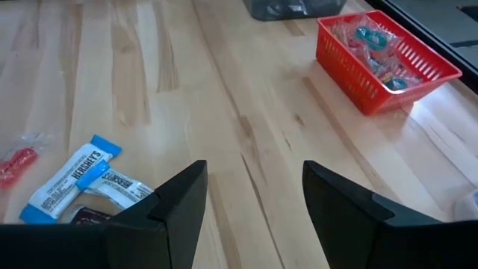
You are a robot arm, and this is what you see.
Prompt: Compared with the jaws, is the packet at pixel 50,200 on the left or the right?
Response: left

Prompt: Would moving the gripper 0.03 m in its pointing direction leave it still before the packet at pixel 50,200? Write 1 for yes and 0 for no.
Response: 1

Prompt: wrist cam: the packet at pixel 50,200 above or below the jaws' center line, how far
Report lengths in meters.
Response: down: 0.075 m

